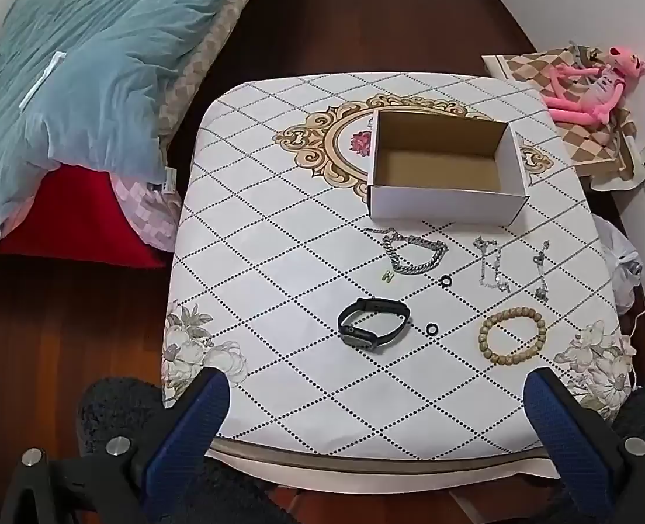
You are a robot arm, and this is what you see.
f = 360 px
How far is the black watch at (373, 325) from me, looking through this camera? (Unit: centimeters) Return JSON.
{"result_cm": 38.5}
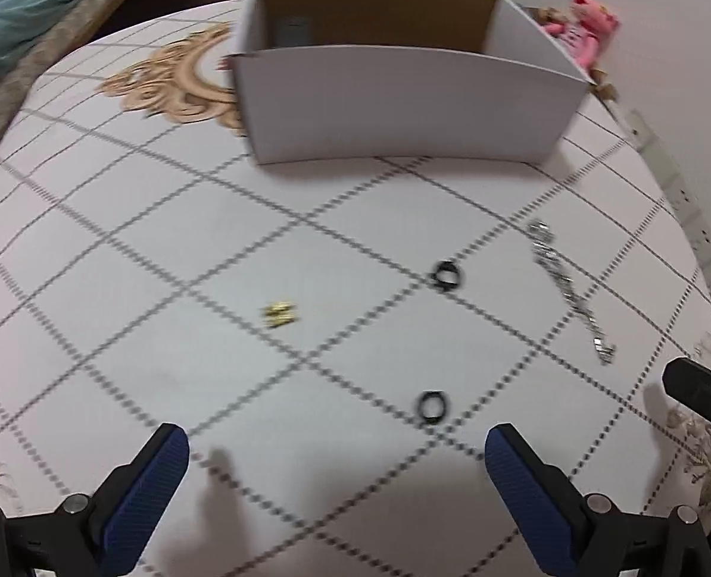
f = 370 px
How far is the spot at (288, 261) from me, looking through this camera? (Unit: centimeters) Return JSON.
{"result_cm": 16.3}
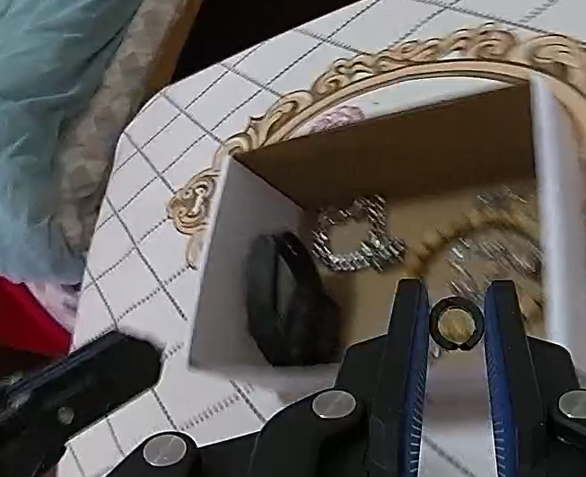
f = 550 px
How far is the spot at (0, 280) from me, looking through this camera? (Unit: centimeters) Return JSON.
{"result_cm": 64.8}
